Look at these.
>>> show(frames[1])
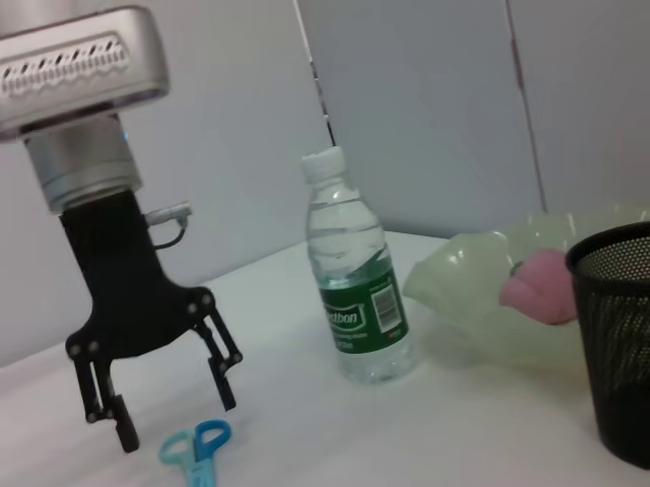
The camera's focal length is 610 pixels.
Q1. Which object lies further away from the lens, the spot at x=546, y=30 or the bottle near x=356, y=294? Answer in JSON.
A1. {"estimate": "spot at x=546, y=30"}

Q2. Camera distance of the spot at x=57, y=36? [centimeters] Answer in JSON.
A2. {"estimate_cm": 28.7}

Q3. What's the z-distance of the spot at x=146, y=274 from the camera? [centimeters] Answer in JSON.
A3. {"estimate_cm": 37.0}

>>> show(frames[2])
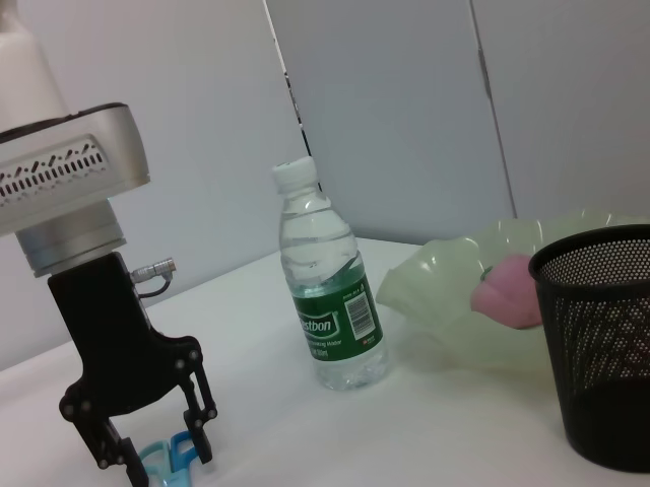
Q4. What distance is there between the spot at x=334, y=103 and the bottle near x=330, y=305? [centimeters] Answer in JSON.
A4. {"estimate_cm": 47.1}

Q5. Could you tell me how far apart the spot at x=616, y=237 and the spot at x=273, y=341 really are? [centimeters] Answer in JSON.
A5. {"estimate_cm": 35.9}

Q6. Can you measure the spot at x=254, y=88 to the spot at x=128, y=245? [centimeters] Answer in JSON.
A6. {"estimate_cm": 29.2}

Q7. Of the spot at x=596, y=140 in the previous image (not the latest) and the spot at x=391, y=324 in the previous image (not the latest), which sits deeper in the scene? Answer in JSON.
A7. {"estimate": "spot at x=596, y=140 in the previous image (not the latest)"}

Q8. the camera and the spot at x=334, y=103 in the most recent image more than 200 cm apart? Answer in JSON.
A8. {"estimate": false}

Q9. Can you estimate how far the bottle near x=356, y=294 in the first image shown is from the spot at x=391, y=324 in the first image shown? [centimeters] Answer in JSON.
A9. {"estimate_cm": 3.6}

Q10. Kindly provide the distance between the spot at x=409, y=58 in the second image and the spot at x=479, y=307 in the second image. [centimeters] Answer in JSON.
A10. {"estimate_cm": 32.9}

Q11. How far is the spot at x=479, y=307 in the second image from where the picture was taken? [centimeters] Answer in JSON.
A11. {"estimate_cm": 49.0}

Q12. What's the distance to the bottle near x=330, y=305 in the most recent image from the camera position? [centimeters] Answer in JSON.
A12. {"estimate_cm": 45.1}

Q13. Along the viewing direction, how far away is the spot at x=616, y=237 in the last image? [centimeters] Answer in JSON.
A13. {"estimate_cm": 35.2}

